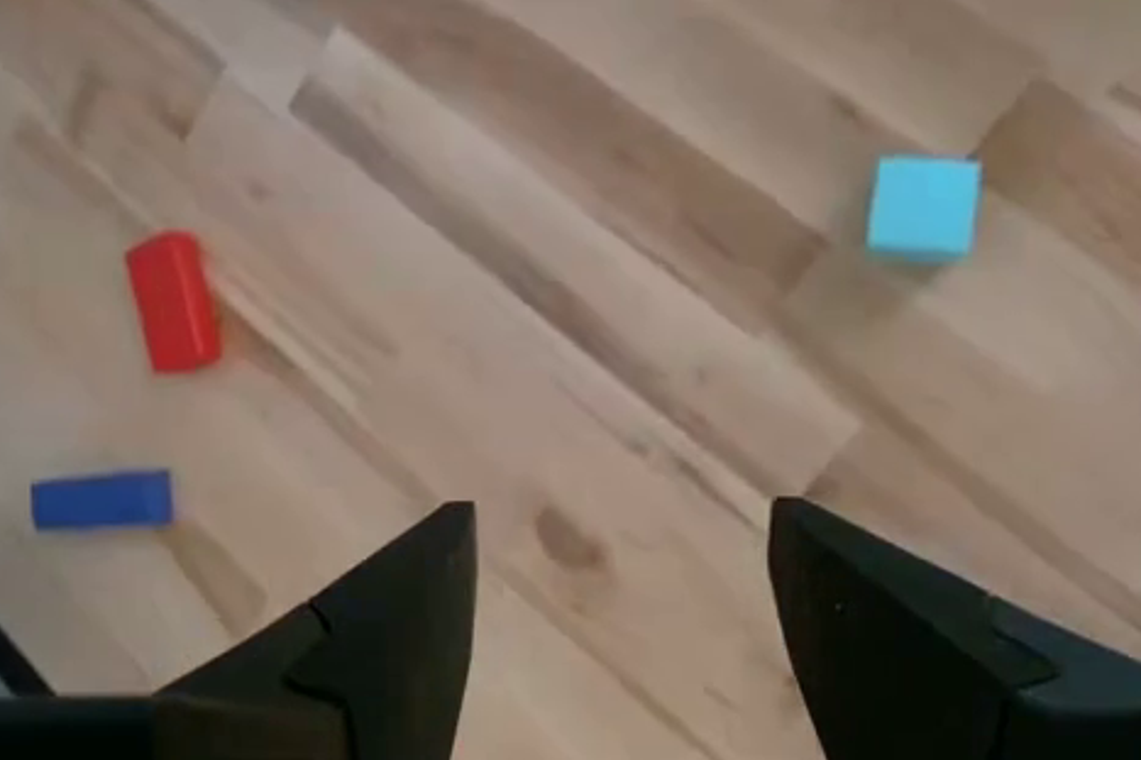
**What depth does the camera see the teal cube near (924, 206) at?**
25.0 centimeters from the camera.

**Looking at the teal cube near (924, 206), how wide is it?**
Around 3.1 centimeters, I'd say.

